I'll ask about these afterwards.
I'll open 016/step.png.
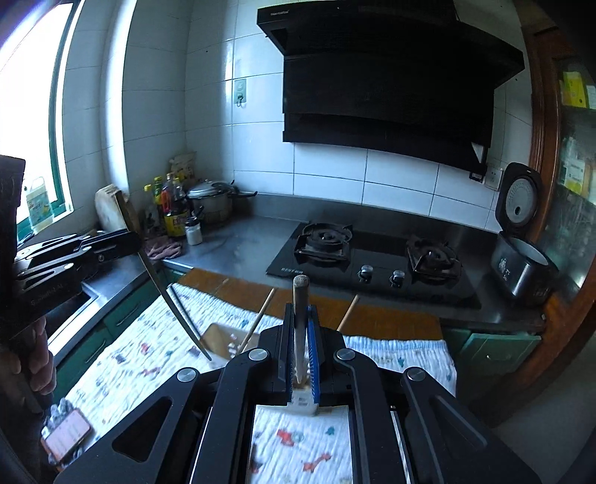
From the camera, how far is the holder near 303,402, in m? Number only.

0.307

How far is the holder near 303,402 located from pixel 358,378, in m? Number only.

0.311

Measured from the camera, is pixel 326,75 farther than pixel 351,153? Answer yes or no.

no

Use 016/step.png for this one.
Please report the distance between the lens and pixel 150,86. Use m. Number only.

0.722

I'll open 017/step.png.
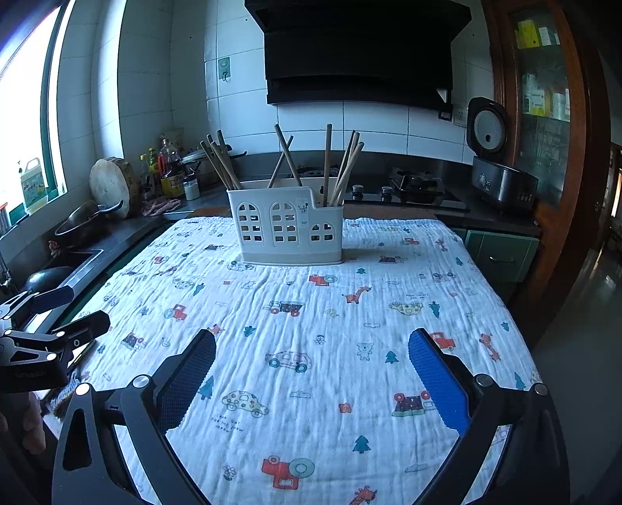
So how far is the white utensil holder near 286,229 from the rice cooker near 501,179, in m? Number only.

0.889

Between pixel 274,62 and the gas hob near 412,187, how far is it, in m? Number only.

0.857

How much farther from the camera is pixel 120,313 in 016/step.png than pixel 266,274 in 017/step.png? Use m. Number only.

0.208

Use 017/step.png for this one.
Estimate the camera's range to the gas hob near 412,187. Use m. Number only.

0.872

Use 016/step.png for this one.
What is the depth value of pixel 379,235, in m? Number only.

1.008

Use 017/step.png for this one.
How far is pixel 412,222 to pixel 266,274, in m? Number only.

0.401

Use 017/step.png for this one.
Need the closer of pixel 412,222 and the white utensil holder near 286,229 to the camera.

white utensil holder near 286,229

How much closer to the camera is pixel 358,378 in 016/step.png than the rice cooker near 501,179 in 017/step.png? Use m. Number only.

0.611

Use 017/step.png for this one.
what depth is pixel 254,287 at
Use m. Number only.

0.379

